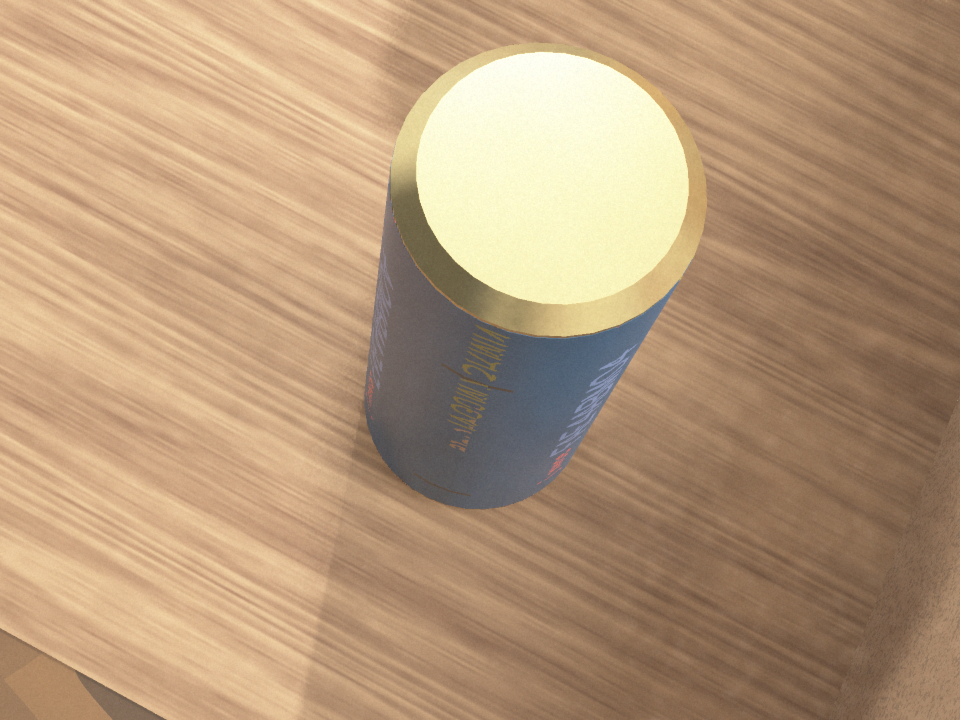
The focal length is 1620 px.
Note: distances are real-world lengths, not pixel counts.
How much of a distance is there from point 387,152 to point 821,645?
16.1 cm

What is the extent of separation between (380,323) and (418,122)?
0.057m

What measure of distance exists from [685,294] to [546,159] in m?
0.147

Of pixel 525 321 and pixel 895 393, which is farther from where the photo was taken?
pixel 895 393

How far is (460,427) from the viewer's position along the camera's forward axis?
0.318 m

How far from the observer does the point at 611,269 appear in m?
0.261

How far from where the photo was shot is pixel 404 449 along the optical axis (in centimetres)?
35.5

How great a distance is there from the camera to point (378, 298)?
0.311 metres

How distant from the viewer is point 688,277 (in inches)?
16.06

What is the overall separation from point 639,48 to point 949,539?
6.08 inches

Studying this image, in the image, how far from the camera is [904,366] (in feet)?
1.333

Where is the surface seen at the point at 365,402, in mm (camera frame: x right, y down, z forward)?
(-27, 10, 379)

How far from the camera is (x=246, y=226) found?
0.400m

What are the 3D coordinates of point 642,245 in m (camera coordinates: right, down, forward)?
(0.026, -0.019, 0.263)

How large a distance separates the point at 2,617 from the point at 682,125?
0.639 ft

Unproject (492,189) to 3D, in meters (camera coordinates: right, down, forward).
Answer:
(0.002, -0.028, 0.263)

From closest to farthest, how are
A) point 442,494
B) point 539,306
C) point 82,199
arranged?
point 539,306, point 442,494, point 82,199

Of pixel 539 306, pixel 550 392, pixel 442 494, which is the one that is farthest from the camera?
pixel 442 494

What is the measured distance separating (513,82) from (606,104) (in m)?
0.016

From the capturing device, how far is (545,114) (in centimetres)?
26.8

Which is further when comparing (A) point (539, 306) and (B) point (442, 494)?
(B) point (442, 494)

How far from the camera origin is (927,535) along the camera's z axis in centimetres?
37.1

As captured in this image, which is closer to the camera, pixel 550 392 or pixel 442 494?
pixel 550 392
